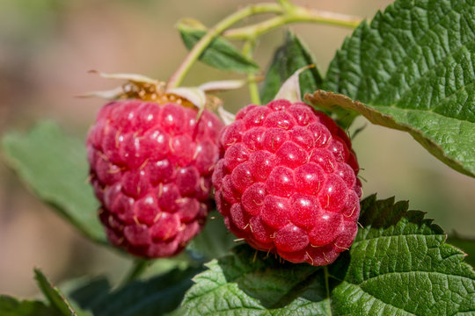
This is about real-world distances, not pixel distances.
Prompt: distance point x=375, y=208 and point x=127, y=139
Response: Approximately 3 cm.

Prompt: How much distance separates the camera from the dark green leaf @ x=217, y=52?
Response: Approximately 12 cm.

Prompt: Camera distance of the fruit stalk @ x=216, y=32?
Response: Approximately 11 cm.

